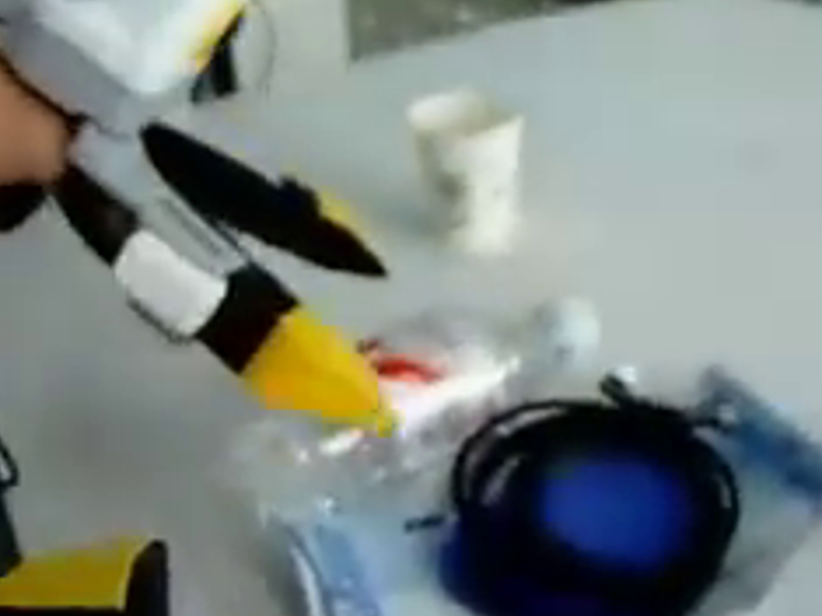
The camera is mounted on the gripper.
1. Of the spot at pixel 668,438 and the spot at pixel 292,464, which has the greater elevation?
the spot at pixel 668,438
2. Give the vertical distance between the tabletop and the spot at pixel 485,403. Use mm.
32 mm
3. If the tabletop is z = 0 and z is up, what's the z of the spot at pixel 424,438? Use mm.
29 mm
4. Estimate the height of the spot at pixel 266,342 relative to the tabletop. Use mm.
109 mm
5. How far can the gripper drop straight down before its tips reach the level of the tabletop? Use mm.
136 mm
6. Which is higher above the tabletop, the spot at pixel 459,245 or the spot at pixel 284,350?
the spot at pixel 284,350
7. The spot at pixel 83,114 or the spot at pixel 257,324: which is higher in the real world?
the spot at pixel 83,114
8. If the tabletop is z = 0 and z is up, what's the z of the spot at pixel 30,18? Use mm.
209 mm
